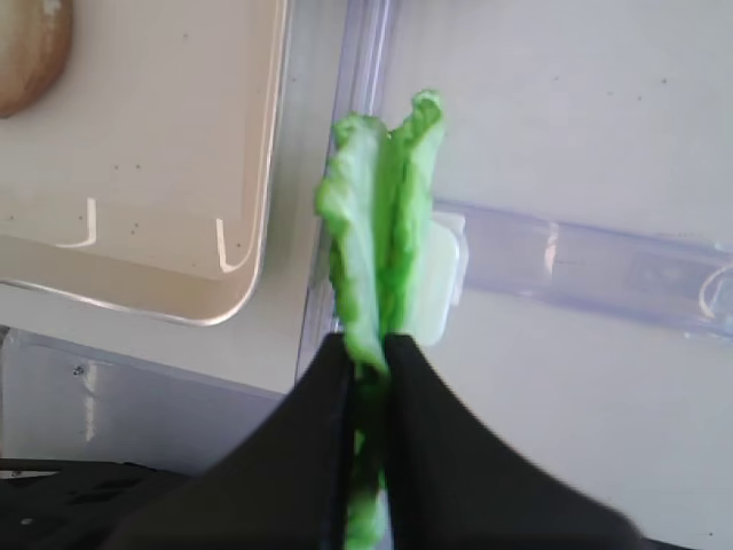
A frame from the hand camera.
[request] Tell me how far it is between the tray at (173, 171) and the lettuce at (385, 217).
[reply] 13.8 cm.
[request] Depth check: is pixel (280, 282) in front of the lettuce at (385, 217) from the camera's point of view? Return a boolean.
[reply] False
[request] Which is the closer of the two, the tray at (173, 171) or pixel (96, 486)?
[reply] The tray at (173, 171).
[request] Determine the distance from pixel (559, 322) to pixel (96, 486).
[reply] 43.5 cm.
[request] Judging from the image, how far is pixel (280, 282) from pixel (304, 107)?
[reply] 7.5 cm.
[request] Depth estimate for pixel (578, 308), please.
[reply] 22.3 cm.
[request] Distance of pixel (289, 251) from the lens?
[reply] 23.7 cm.
